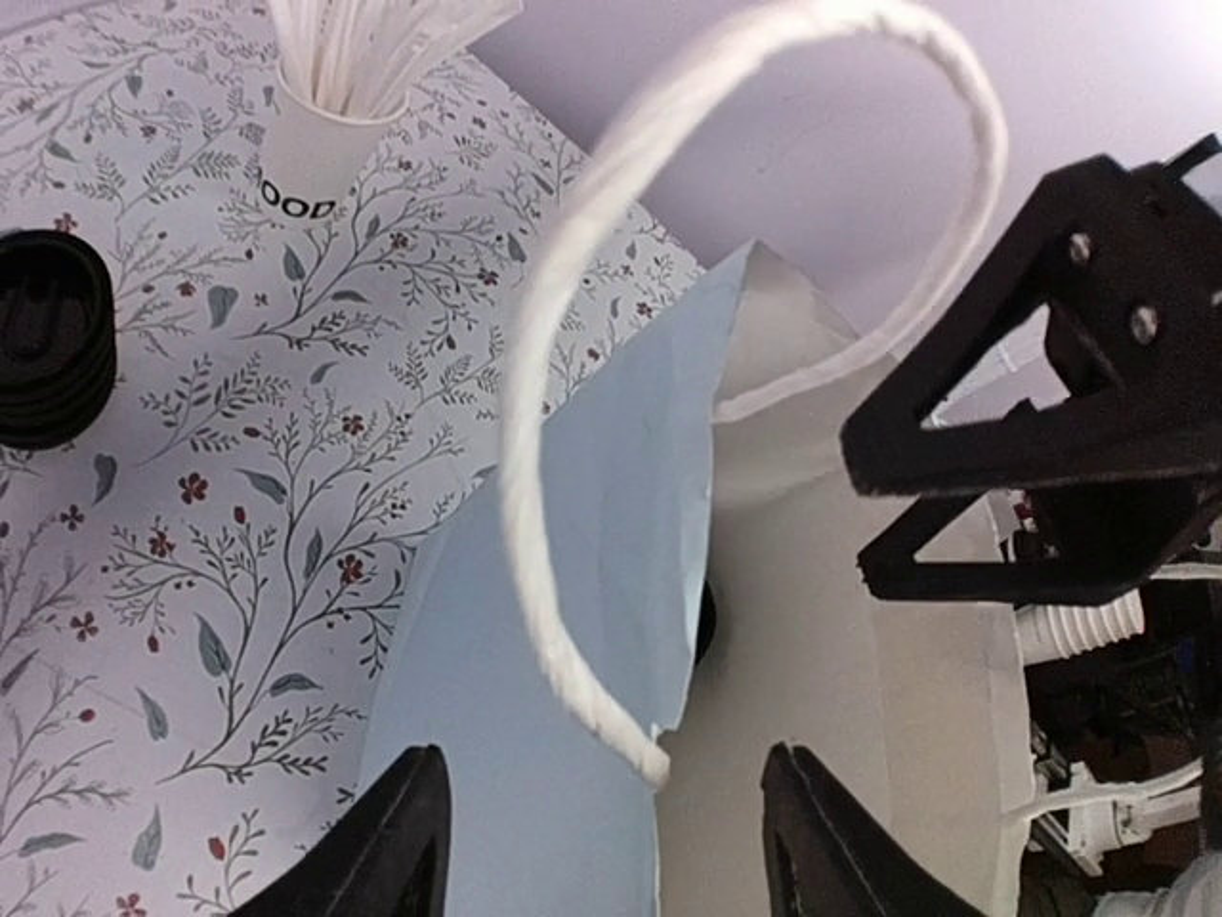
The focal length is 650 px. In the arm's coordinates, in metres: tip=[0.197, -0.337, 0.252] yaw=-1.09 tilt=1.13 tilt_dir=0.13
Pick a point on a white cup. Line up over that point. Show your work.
White cup: at (316, 151)
Where the gripper would land: (302, 782)
Gap right in the picture: about -0.093 m (measured in the arm's xy plane; from this camera angle, the point appears right of the landing spot)
Gap up in the picture: about 0.325 m
Picture right, in the arm's axes = (cos(yaw), sin(yaw)) = (cos(-1.09), sin(-1.09)) = (0.462, -0.887)
Picture up, in the arm's axes = (-sin(yaw), cos(yaw)) = (0.887, 0.462)
Move = gap right * picture right + gap up * picture up = -0.093 * (0.462, -0.887) + 0.325 * (0.887, 0.462) = (0.245, 0.233) m
Goal = tip + move = (0.197, -0.337) + (0.245, 0.233) = (0.442, -0.104) m
Length of the move = sqrt(0.245^2 + 0.233^2) = 0.338 m
Lined up before moving (within 0.02 m)? 0.338 >= 0.02, so no
